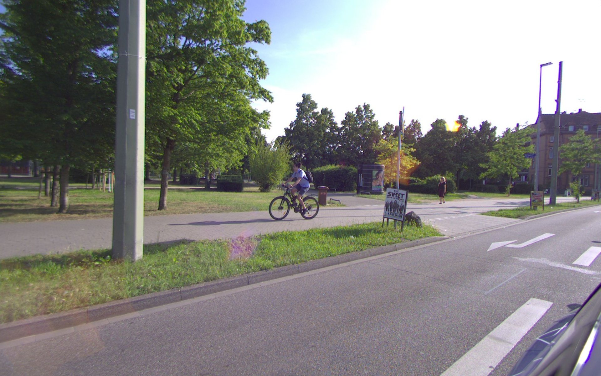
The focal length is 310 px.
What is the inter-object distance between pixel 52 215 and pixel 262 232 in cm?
616

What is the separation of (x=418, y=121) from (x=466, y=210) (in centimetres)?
4170

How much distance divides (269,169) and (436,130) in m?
38.9

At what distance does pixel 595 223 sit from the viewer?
42.0 ft

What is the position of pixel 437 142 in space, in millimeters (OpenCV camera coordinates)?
(24971, -7099, 54939)

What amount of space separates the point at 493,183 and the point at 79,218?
2546 inches

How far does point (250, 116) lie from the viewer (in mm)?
11631

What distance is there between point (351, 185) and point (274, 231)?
2589cm

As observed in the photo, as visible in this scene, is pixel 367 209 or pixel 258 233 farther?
pixel 367 209

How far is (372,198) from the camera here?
21.2 metres

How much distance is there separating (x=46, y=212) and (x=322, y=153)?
138 ft

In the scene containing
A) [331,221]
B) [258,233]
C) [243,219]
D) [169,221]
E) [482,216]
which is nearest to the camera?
[258,233]

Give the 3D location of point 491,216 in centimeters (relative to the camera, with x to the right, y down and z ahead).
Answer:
(891, 140, 1416)

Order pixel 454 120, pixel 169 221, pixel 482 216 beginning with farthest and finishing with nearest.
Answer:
pixel 454 120, pixel 482 216, pixel 169 221

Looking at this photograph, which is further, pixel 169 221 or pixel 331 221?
pixel 331 221

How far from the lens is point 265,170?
27.9 m

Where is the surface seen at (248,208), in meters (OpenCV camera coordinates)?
(-1.89, 0.92, 12.26)

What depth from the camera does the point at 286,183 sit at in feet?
33.6

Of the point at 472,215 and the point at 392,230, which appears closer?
the point at 392,230

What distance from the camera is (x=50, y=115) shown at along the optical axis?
9369mm

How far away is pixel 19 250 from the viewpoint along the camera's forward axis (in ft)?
16.9

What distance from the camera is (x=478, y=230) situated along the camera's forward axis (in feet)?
33.7

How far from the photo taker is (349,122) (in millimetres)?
55868
